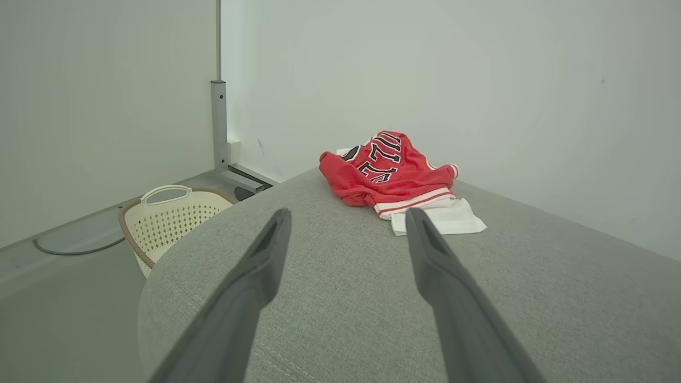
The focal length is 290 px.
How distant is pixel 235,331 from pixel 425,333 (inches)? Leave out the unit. 8.8
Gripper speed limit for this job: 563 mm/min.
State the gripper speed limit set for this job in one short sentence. The gripper speed limit is 563 mm/min.
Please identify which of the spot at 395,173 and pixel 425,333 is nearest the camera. pixel 425,333
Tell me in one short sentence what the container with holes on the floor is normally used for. It is normally used for holding or carrying items such as laundry.
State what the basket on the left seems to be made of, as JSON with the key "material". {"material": "plastic"}
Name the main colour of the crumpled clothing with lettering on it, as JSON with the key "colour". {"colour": "red"}
